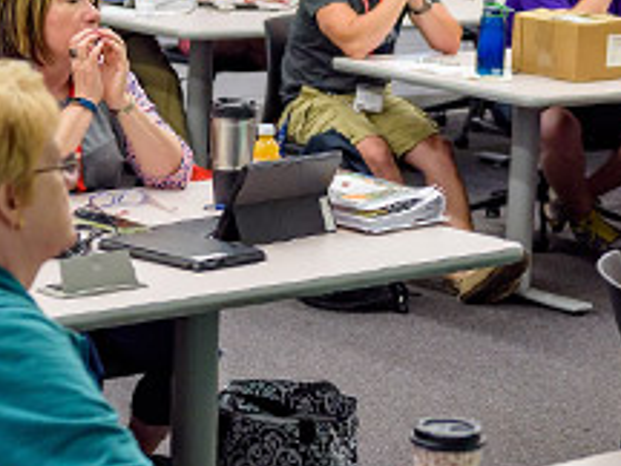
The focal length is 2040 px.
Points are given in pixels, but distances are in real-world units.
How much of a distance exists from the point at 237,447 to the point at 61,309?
0.64 m

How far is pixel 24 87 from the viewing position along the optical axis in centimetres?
225

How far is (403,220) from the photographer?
4084 millimetres

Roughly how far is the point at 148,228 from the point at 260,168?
286mm

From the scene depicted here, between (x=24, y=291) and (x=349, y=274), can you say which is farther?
(x=349, y=274)

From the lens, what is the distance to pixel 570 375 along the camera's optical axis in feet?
18.2

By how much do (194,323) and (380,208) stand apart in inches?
23.6

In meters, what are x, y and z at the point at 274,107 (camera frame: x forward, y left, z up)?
(6.86, 0.12, 0.42)

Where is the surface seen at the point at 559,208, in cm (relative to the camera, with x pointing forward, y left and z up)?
(720, -88, 9)

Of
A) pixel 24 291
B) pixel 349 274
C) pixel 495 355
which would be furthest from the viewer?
pixel 495 355

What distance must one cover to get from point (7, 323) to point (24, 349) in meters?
0.03

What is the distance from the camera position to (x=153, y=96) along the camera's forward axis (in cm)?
776

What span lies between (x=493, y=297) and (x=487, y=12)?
0.91 meters

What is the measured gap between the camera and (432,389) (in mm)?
5361

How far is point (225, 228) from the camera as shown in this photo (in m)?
3.82

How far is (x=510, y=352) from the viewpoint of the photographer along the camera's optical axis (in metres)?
5.77

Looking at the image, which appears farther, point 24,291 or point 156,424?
point 156,424

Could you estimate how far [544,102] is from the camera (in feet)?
19.4

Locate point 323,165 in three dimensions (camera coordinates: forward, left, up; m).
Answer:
(3.93, -0.03, 0.13)

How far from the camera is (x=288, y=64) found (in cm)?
660

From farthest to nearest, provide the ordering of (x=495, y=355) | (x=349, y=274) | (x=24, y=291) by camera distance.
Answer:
(x=495, y=355) > (x=349, y=274) > (x=24, y=291)

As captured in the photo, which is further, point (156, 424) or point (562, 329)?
point (562, 329)

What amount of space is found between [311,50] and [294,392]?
275 cm
